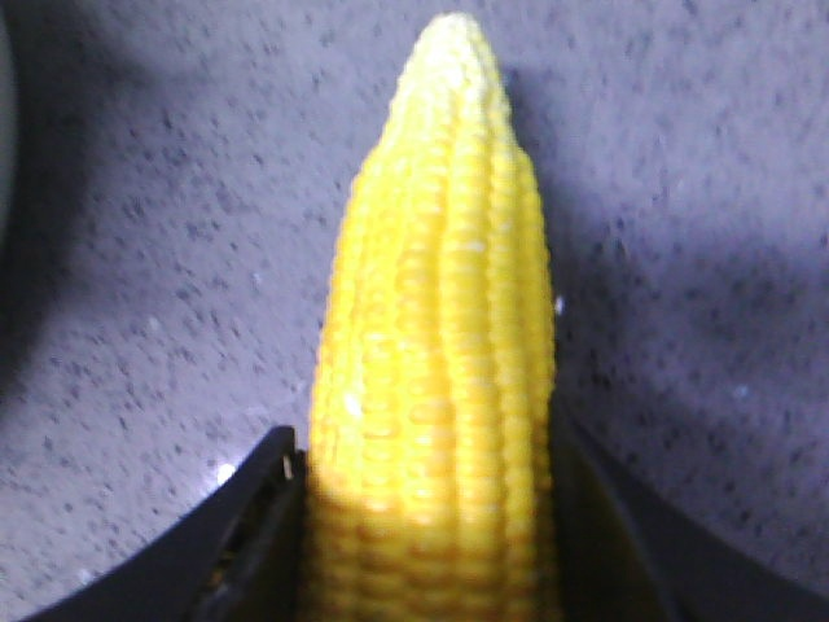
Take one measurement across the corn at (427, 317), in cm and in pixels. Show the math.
Actual size ≈ 4.2 cm
Edge pixels: (325, 317), (553, 317)
Size in pixels = 553 − 325 = 228 px
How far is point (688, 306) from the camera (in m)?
0.15
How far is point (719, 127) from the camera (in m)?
0.15
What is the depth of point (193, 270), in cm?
17.8
